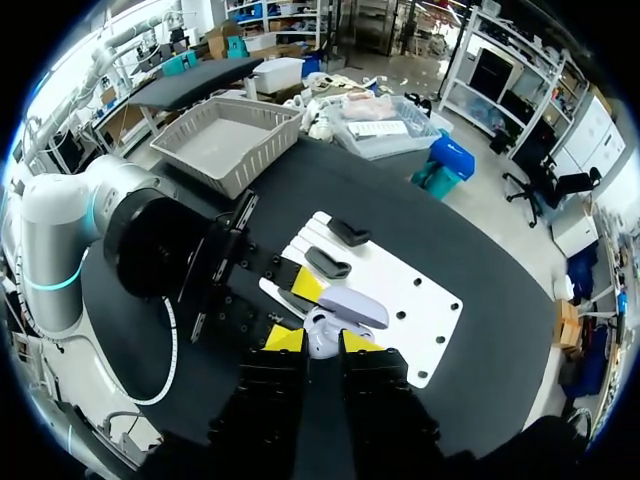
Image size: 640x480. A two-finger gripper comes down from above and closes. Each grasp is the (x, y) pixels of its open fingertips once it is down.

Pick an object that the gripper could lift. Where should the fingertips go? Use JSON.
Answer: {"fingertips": [[316, 281], [335, 255]]}

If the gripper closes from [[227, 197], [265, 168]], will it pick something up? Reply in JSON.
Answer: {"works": false, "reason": "misses"}

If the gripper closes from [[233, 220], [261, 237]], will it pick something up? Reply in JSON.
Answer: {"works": true}

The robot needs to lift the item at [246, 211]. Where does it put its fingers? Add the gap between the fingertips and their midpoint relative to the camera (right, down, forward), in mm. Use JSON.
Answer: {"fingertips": [[236, 241], [267, 204]], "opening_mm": 45, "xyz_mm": [-64, -26, 178]}

